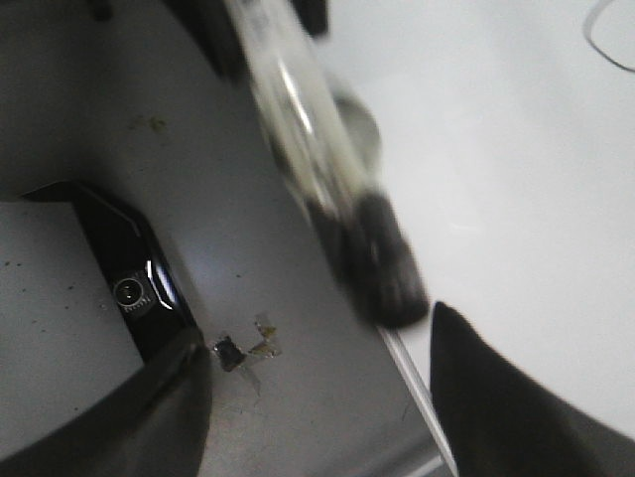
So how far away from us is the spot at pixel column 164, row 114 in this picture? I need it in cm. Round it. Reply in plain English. Relative to the camera, the spot at pixel column 164, row 114 sits at a depth of 108 centimetres.
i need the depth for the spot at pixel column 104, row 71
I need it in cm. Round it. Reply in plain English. Looking through the camera, the spot at pixel column 104, row 71 is about 107 centimetres away.
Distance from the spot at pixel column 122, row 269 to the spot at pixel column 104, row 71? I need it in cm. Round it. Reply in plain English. Measured point to point, the spot at pixel column 104, row 71 and the spot at pixel column 122, row 269 are 47 centimetres apart.
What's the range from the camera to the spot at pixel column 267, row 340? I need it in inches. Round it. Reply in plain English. The spot at pixel column 267, row 340 is at a depth of 41 inches.
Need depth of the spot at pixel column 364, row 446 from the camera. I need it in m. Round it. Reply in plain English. The depth of the spot at pixel column 364, row 446 is 1.05 metres.
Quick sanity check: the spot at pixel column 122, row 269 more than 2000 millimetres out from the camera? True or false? False.
